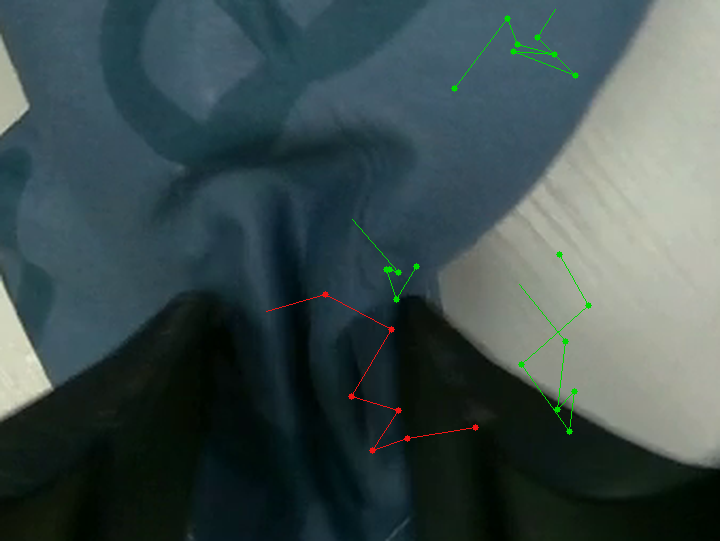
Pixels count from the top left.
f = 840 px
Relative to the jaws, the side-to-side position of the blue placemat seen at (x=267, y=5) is 6 millimetres left.
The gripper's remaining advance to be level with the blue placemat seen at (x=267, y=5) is 46 millimetres.
